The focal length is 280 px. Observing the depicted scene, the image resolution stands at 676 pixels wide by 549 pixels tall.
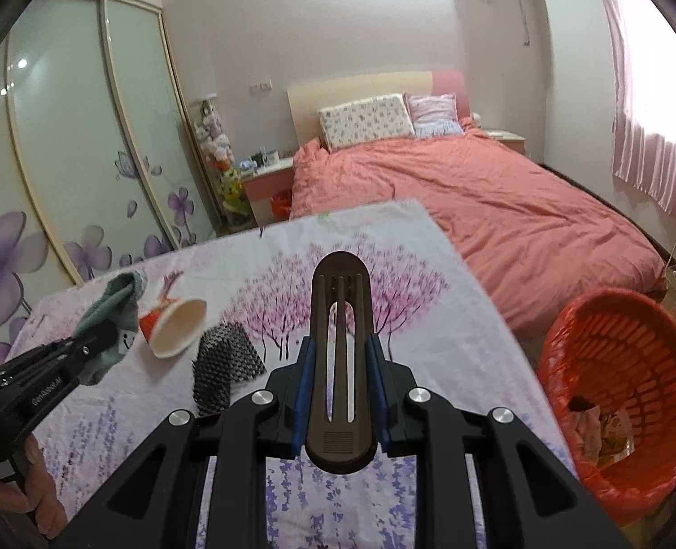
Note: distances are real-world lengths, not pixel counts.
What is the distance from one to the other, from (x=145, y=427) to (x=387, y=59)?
249.7 cm

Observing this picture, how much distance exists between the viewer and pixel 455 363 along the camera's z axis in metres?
0.211

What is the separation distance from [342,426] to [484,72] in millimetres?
2841

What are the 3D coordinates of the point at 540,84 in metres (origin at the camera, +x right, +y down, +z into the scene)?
(2.069, -1.954, 1.750)

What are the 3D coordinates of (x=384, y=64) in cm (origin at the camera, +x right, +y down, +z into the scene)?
(36.5, -169.5, 174.5)

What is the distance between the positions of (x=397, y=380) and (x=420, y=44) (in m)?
2.560

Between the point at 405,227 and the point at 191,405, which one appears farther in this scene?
the point at 405,227

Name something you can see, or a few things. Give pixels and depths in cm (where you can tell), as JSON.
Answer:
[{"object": "black mesh mat", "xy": [224, 363]}, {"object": "brown shoehorn", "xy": [340, 365], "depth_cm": 11.2}, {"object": "flowery cloth", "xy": [410, 298], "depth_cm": 28.2}, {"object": "orange basket", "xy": [612, 387]}, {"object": "red cup", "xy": [174, 327], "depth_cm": 26.2}]

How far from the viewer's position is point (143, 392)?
0.763ft

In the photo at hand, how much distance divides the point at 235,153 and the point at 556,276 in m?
2.340

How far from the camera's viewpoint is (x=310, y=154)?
5.771 feet

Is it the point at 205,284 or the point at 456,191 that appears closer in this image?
the point at 205,284

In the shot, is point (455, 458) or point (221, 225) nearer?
point (455, 458)

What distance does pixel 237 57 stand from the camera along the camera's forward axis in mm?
1592

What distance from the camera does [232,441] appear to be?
0.058 metres

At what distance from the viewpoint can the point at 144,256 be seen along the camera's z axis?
1.303 metres

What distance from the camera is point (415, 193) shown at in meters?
1.098

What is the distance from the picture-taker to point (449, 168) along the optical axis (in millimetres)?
1298
